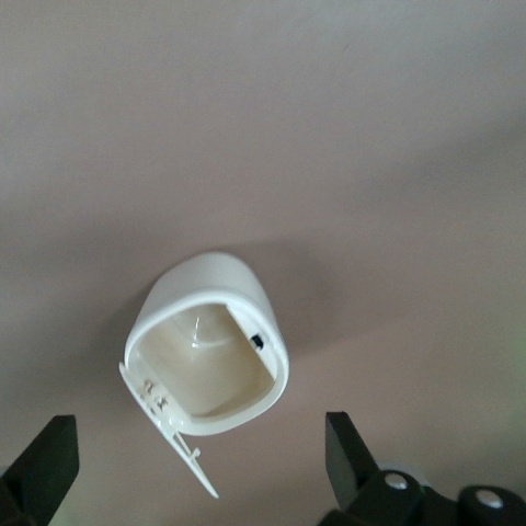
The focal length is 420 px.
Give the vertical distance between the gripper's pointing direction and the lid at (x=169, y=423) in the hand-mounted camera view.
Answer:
11.4 cm down
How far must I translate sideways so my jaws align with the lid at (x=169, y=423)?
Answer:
4.7 cm to the left
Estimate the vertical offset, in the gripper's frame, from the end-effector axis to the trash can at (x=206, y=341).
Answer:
6.6 cm down
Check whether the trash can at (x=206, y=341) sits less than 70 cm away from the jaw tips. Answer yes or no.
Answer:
yes
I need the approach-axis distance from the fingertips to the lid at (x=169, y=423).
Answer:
20.1 cm
